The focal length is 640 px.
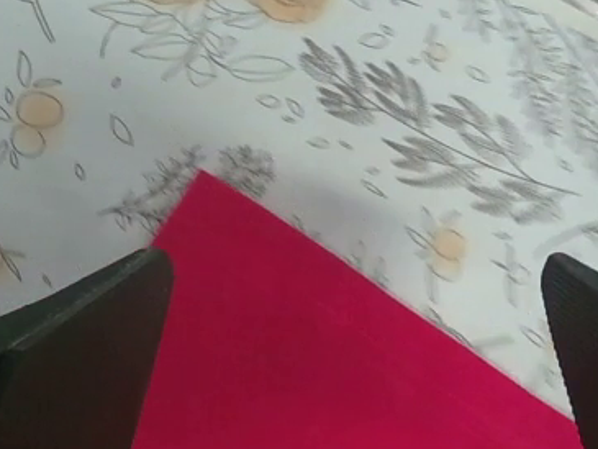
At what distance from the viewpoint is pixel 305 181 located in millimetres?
213

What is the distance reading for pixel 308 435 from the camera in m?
0.21

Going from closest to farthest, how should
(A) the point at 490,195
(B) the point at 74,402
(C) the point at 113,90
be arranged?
1. (B) the point at 74,402
2. (C) the point at 113,90
3. (A) the point at 490,195

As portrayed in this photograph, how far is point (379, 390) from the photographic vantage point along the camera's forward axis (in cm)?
21.5

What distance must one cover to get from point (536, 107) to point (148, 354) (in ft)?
0.53

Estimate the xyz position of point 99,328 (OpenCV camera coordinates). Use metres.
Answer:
(-0.034, 0.018, 0.116)

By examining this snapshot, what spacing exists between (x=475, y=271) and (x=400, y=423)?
0.06 meters

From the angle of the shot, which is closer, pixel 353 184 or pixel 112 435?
pixel 112 435

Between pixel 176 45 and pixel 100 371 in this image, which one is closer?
pixel 100 371

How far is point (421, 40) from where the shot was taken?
219 mm

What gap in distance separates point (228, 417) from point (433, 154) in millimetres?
109

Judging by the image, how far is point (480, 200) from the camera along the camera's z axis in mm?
223

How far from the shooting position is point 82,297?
0.12 metres

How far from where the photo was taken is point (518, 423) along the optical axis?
0.738ft

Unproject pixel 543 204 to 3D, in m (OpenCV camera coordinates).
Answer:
(0.089, -0.007, 0.227)

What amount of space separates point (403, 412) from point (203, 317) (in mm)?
74

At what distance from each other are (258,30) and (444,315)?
11.5 centimetres

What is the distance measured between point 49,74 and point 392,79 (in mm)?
109

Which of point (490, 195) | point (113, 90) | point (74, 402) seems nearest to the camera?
point (74, 402)

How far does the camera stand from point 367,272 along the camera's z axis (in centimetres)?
21.7

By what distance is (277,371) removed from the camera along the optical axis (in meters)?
0.21

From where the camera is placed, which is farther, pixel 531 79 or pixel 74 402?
pixel 531 79

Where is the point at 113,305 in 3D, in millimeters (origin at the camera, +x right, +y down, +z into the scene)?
(-34, 15, 122)
